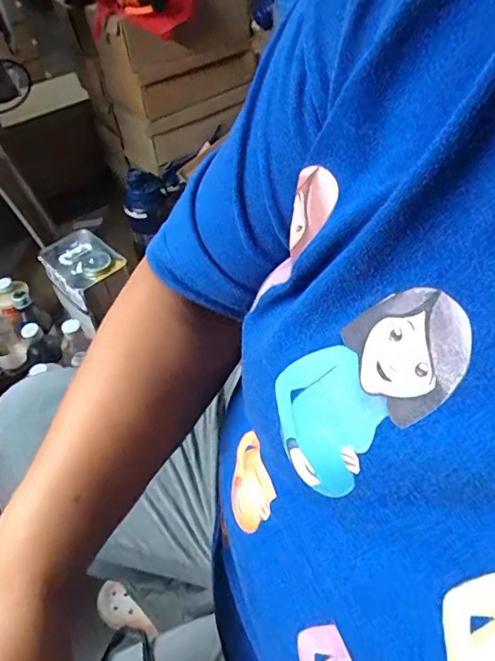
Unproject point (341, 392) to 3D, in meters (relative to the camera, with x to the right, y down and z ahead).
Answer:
(0.035, 0.023, 0.183)

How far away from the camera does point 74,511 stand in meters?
0.25

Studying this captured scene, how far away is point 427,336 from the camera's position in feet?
0.55

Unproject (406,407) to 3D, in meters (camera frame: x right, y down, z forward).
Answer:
(0.055, 0.026, 0.168)

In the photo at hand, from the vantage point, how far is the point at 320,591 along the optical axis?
214 millimetres

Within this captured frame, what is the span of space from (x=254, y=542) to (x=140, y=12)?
3.254 ft

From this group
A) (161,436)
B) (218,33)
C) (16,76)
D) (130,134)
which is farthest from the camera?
(16,76)

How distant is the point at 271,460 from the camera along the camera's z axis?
0.737 ft

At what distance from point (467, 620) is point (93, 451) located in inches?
7.25

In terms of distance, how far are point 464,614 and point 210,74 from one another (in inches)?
45.20

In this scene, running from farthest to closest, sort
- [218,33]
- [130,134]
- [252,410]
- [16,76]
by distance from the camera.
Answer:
1. [16,76]
2. [130,134]
3. [218,33]
4. [252,410]

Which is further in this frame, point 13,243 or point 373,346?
point 13,243

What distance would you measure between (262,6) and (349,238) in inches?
41.03

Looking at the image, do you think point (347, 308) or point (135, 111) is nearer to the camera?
point (347, 308)

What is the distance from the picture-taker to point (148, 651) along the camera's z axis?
367mm

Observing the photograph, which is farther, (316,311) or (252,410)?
(252,410)

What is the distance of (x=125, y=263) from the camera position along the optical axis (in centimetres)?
88.1

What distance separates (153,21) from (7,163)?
1.401 feet

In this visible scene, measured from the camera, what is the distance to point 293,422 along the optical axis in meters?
0.20

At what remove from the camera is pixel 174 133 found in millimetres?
1117

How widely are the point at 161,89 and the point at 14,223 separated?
513 millimetres

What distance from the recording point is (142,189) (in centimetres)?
96.7

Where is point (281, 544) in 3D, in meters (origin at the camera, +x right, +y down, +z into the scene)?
(0.016, 0.099, 0.229)
